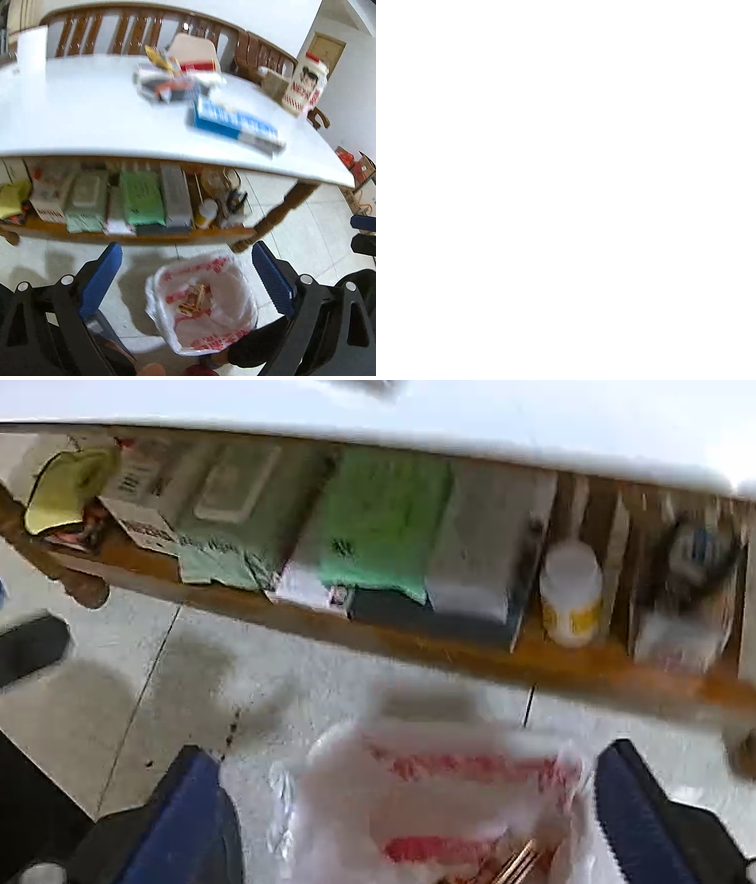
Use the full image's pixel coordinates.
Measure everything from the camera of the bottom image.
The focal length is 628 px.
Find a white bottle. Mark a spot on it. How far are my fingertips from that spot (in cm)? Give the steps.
Where the fingertips would meet: at (418, 767), depth ≈ 12.9 cm
White bottle: at (571, 593), depth ≈ 44.8 cm
Ahead = object depth - fingertip depth = 44.8 - 12.9 = 31.9 cm
Right of the fingertips ≈ 11.4 cm
Down from the fingertips ≈ -3.8 cm
Straight-line distance = √(ahead² + right² + down²) = √(31.9² + 11.4² + (-3.8)²) = 34.1 cm
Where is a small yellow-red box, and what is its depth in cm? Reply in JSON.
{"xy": [494, 883], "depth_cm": 53.0}
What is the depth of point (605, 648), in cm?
50.1
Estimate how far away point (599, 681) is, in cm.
49.1
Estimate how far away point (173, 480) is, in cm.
57.6
